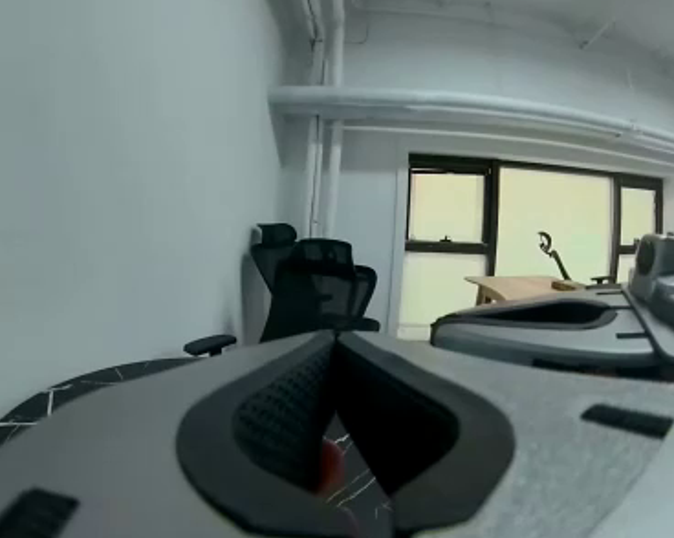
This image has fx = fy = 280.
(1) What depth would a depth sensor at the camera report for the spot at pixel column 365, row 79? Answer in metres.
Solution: In this image, the depth of the spot at pixel column 365, row 79 is roughly 1.90 m.
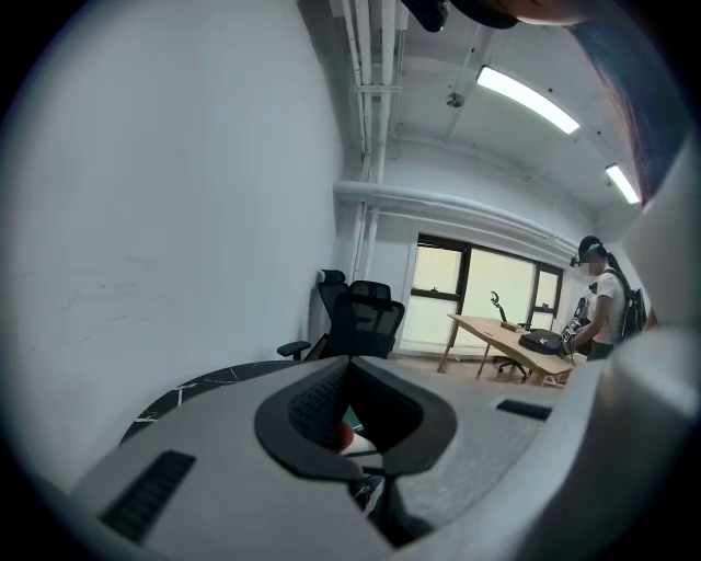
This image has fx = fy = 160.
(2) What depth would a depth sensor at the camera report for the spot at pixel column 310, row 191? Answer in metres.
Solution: In this image, the depth of the spot at pixel column 310, row 191 is roughly 1.22 m.
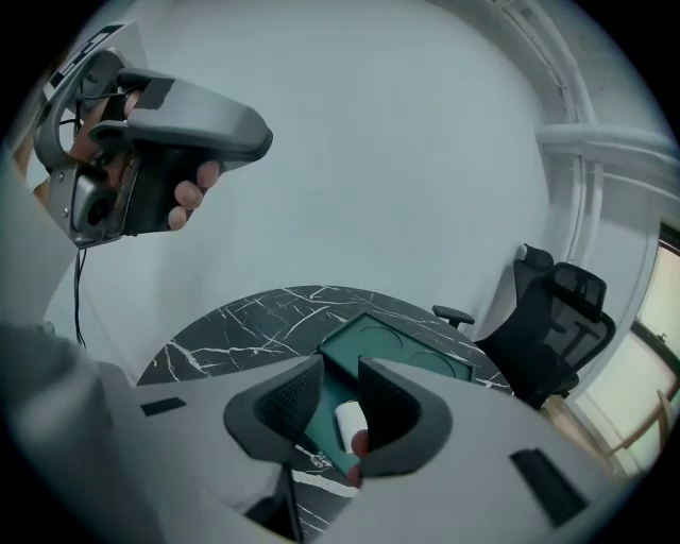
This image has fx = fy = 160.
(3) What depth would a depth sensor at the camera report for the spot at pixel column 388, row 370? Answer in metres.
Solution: In this image, the depth of the spot at pixel column 388, row 370 is roughly 0.08 m.
